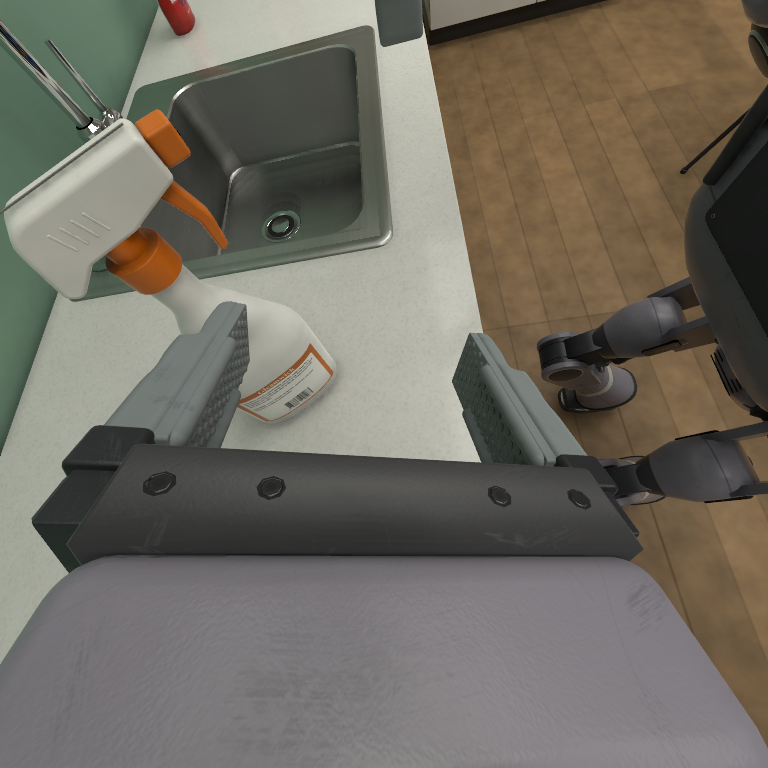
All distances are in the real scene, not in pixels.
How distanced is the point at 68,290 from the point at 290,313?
5.66 inches

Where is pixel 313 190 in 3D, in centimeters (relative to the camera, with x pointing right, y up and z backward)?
(-15.8, 43.4, -75.9)

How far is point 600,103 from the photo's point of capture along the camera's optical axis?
170.3 cm

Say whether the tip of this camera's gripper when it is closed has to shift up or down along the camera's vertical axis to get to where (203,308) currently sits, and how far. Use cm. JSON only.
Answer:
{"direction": "up", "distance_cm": 3.3}

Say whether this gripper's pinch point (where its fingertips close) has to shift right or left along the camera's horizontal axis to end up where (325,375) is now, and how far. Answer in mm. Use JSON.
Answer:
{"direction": "left", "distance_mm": 52}

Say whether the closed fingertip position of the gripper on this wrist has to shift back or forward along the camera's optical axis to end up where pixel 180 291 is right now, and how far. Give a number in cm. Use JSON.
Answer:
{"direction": "forward", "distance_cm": 5.5}

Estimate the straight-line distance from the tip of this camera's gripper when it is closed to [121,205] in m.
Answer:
0.13

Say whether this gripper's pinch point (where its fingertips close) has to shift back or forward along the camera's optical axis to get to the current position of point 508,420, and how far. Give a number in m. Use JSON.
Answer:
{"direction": "back", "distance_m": 0.044}

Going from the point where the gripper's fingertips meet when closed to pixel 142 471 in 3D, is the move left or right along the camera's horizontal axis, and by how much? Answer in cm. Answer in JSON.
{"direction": "left", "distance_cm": 3.0}

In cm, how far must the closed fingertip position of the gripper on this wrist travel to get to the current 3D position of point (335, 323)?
27.6

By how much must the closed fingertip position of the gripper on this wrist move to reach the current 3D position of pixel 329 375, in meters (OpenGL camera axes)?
(-0.049, -0.008, -0.216)

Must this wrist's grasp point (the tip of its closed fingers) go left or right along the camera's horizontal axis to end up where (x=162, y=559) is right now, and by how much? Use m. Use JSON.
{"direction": "left", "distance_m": 0.020}

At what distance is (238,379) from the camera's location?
0.13 meters

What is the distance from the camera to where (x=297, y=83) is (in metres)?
0.69

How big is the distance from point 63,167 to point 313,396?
0.838 feet

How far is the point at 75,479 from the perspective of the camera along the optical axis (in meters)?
0.07

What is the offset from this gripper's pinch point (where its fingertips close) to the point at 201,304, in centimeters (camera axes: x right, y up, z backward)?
(-10.9, 3.5, -7.1)

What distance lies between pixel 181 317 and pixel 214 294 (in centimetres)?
2.6

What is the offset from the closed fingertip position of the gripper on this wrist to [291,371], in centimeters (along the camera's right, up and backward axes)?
(-7.4, -0.5, -15.9)

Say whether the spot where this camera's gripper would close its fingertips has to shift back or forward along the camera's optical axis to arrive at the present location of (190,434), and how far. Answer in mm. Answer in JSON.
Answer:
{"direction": "back", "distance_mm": 70}
